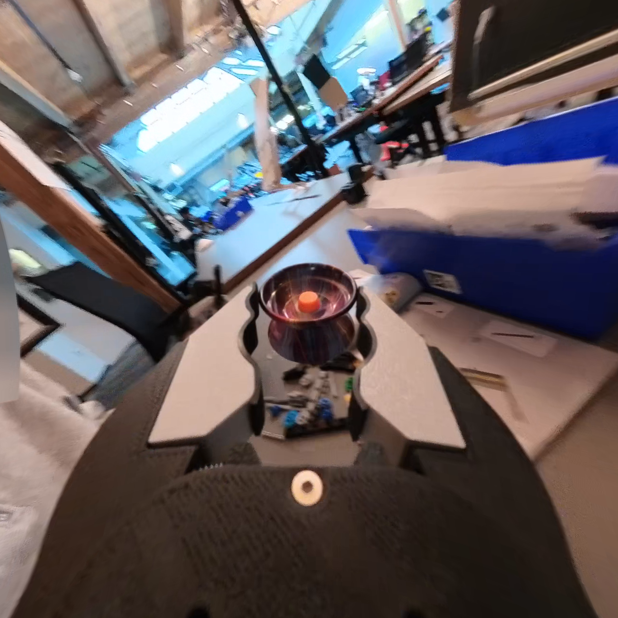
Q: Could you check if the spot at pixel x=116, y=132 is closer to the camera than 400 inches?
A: Yes.
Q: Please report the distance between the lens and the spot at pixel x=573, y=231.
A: Depth: 15.9 centimeters.
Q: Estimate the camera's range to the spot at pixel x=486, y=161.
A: Maybe 36.8 centimeters.
